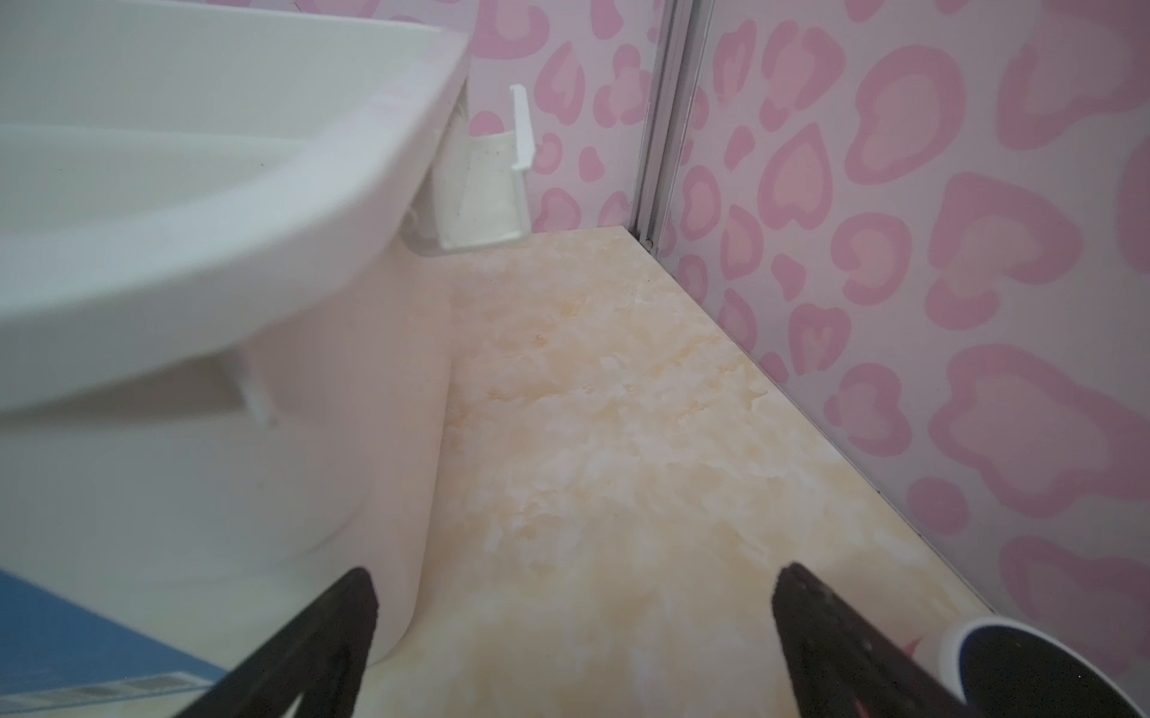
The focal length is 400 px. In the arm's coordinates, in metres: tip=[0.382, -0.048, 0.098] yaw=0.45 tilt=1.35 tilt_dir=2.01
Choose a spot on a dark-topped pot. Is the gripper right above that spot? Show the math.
Dark-topped pot: pixel (1026, 672)
Going straight down, the gripper lands at: (554, 701)
Gap right in the image: about 0.141 m
Gap up in the image: about -0.005 m (measured parallel to the ground, though from here the point appears above the landing spot)
Image right, in the arm's axes = (cos(yaw), sin(yaw)) = (cos(0.45), sin(0.45)) = (0.900, 0.435)
Image up, in the arm's axes = (-sin(yaw), cos(yaw)) = (-0.435, 0.900)
Move = gap right * image right + gap up * image up = 0.141 * (0.900, 0.435) + (-0.005) * (-0.435, 0.900) = (0.129, 0.057) m
Target = tip + move = (0.382, -0.048) + (0.129, 0.057) = (0.511, 0.009) m
Distance to move = sqrt(0.129^2 + 0.057^2) = 0.141 m
Lined up (within 0.02 m)? 0.141 >= 0.02, so no
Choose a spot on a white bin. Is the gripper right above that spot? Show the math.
White bin: pixel (217, 205)
Going straight down, the gripper lands at: (554, 701)
Gap right in the image: about -0.046 m
Gap up in the image: about 0.008 m
Image right, in the arm's axes = (cos(yaw), sin(yaw)) = (cos(0.45), sin(0.45)) = (0.900, 0.435)
Image up, in the arm's axes = (-sin(yaw), cos(yaw)) = (-0.435, 0.900)
Move = gap right * image right + gap up * image up = -0.046 * (0.900, 0.435) + 0.008 * (-0.435, 0.900) = (-0.045, -0.013) m
Target = tip + move = (0.382, -0.048) + (-0.045, -0.013) = (0.337, -0.061) m
Distance to move = sqrt((-0.045)^2 + (-0.013)^2) = 0.047 m
Lined up (within 0.02 m)? 0.047 >= 0.02, so no
